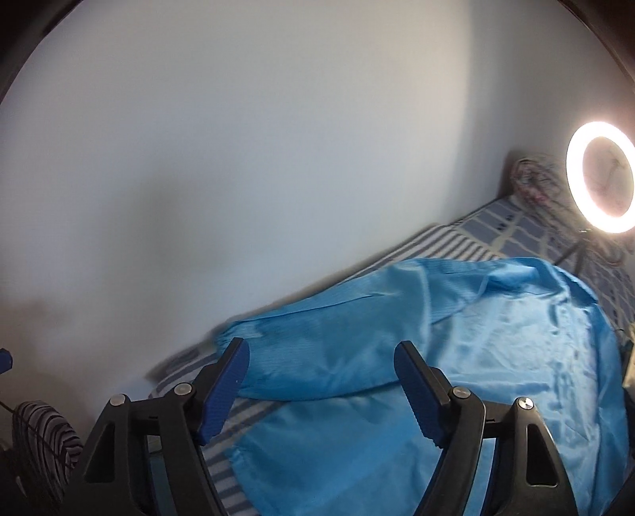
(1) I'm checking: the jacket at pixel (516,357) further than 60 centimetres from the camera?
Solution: no
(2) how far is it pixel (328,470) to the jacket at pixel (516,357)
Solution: 32.2 centimetres
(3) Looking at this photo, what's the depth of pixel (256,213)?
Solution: 31.2 centimetres
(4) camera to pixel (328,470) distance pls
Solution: 20.1 centimetres
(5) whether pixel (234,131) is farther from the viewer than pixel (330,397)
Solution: no
